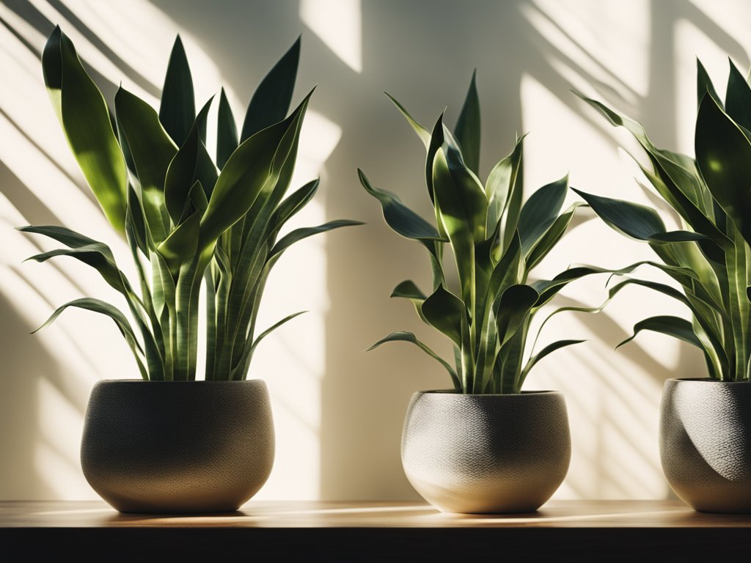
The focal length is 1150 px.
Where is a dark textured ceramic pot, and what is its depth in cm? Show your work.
Pixel: (178, 445)
Opposite edges: (82, 446), (273, 440)
Size in pixels = √((273 - 82)² + (446 - 440)²) = 191 px
True size ≈ 17.9 cm
Distance = focal length · true size / size in pixels = 1150 · 17.9 / 191 = 107.8 cm
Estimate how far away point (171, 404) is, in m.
1.067
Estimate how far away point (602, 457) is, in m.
1.243
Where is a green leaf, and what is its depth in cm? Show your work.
Pixel: (86, 125)
Opposite edges: (51, 33), (122, 232)
Size in pixels = √((122 - 51)² + (232 - 33)²) = 211 px
True size ≈ 19.9 cm
Distance = focal length · true size / size in pixels = 1150 · 19.9 / 211 = 108.5 cm
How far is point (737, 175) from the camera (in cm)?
102.8
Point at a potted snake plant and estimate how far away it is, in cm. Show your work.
Pixel: (171, 268)
Opposite edges: (178, 39), (186, 509)
Size in pixels = √((186 - 178)² + (509 - 39)²) = 470 px
True size ≈ 44.4 cm
Distance = focal length · true size / size in pixels = 1150 · 44.4 / 470 = 108.6 cm
